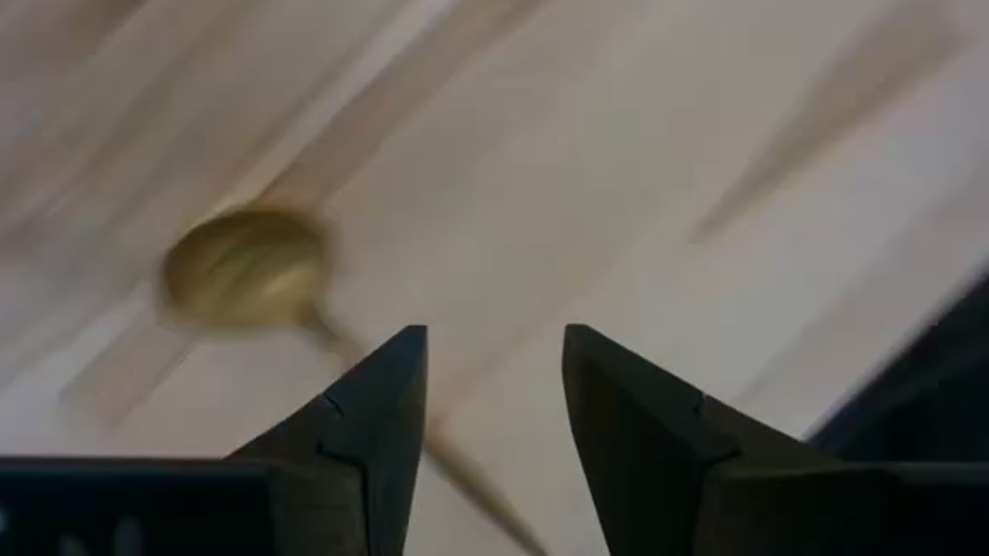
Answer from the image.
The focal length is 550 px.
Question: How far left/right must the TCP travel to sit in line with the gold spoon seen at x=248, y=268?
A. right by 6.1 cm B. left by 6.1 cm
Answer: B

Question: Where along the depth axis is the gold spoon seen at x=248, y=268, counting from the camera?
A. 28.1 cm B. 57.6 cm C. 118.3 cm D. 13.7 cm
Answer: D

